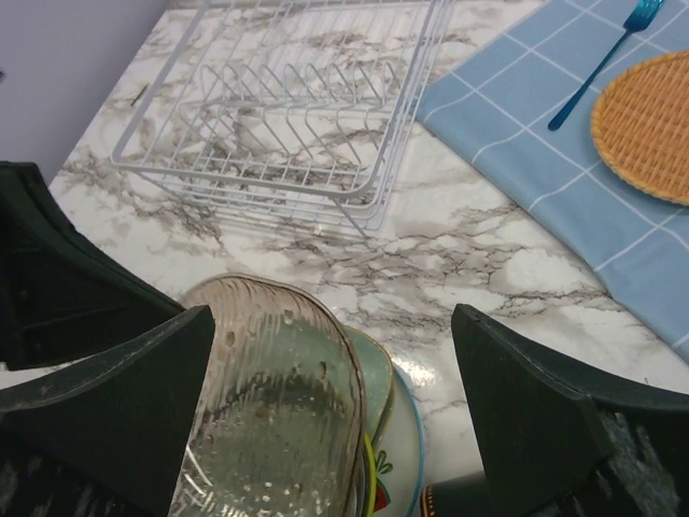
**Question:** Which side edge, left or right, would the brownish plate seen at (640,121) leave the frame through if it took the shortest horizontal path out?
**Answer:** right

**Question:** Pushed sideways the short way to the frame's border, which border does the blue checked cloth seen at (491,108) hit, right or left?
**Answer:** right

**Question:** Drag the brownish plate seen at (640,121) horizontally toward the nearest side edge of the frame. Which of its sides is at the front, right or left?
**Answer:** right

